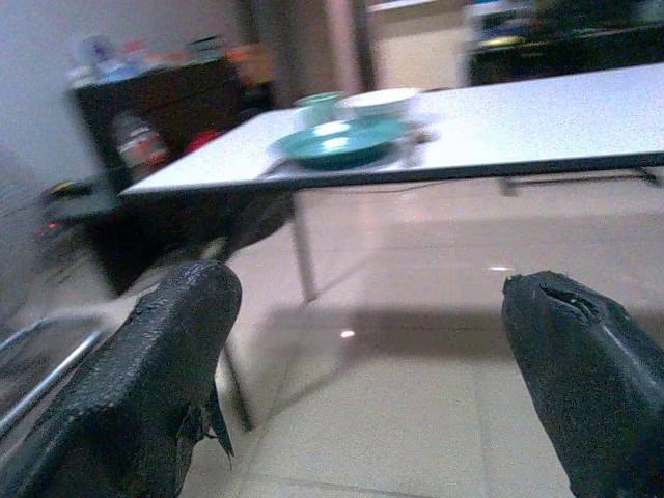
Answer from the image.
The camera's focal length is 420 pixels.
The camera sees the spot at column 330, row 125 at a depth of 791mm.
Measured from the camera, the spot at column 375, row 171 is 621mm away.
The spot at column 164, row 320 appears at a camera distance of 72mm.
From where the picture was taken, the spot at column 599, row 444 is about 68mm away.
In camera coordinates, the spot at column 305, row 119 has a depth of 874mm.
